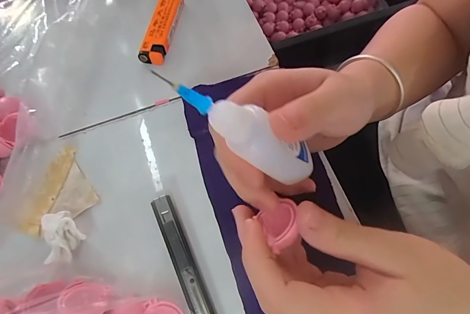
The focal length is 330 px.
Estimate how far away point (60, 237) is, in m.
0.221
